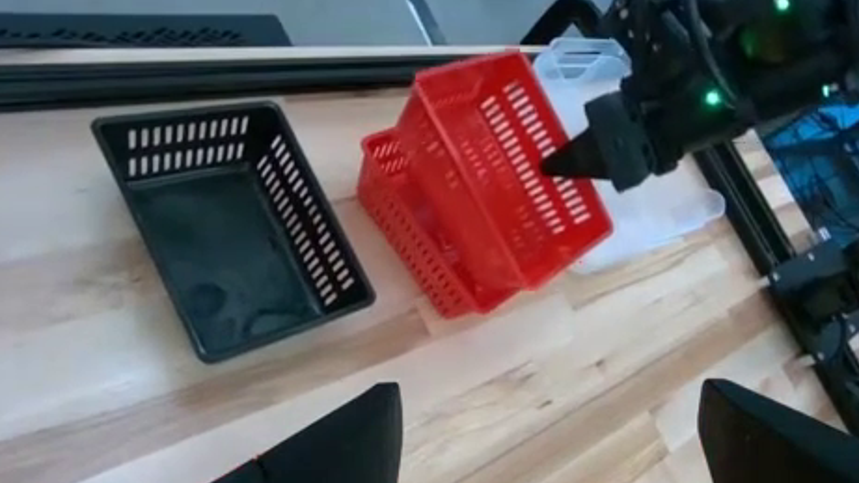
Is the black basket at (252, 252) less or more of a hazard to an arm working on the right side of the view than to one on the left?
Less.
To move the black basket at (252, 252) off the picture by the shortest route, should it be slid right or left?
Left.
